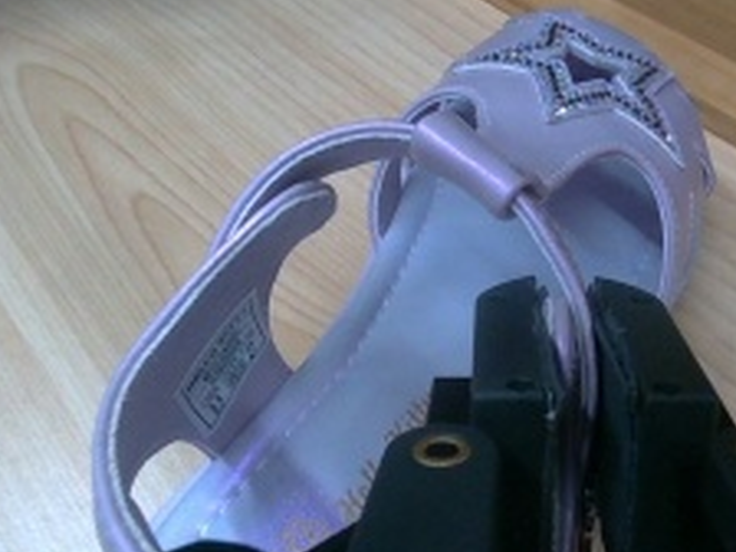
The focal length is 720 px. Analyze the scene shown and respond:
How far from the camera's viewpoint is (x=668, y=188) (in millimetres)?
127

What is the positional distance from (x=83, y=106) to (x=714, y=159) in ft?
0.68

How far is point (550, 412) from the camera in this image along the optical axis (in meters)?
0.07

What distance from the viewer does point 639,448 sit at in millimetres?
72

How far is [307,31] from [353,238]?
0.326 feet

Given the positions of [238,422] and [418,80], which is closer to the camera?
[238,422]

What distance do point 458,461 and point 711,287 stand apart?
133 mm

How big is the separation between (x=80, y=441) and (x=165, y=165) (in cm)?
9.2

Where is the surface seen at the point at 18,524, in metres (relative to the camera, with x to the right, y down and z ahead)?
(-0.079, 0.057, 0.176)

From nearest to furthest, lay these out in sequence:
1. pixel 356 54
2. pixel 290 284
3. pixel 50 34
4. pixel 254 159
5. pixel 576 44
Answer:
1. pixel 576 44
2. pixel 290 284
3. pixel 254 159
4. pixel 356 54
5. pixel 50 34

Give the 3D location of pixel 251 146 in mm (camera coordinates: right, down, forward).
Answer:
(-35, -41, 236)

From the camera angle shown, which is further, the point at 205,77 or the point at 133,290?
the point at 205,77

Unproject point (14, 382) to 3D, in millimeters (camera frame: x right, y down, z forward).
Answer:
(-89, 28, 200)

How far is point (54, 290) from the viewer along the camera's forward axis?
216mm

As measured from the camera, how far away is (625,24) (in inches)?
8.82

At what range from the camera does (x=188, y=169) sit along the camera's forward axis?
235mm

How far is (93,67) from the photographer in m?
0.28

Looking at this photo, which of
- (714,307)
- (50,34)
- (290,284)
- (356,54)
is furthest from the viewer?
(50,34)

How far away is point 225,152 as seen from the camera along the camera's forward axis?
23.7cm

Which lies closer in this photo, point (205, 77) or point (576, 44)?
point (576, 44)

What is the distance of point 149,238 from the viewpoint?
22.1 cm

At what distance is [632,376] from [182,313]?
69 millimetres

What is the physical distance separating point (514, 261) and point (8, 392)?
139mm
